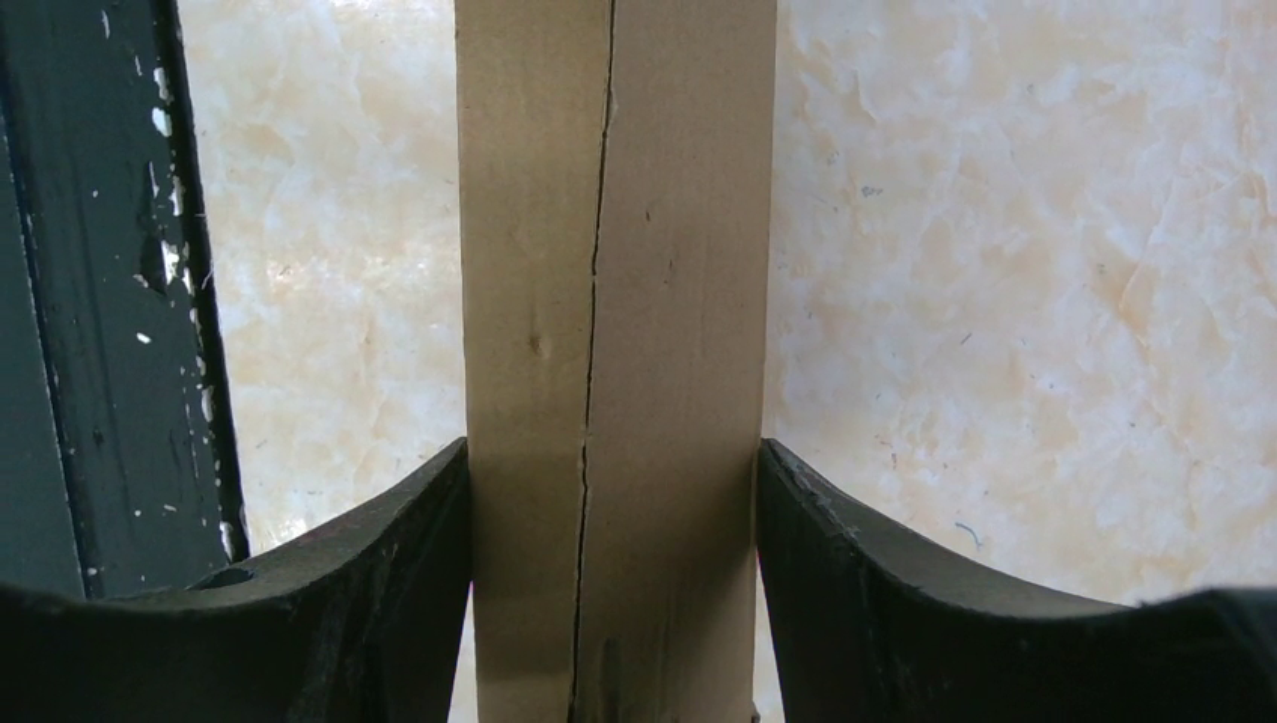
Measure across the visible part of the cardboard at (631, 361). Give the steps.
True span ≈ 5.8 cm
Edge pixels: (466, 361), (762, 361)
Span in the image = 762 - 466 = 296 px
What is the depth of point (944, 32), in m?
0.316
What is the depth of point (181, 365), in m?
0.291
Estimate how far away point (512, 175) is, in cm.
10.5
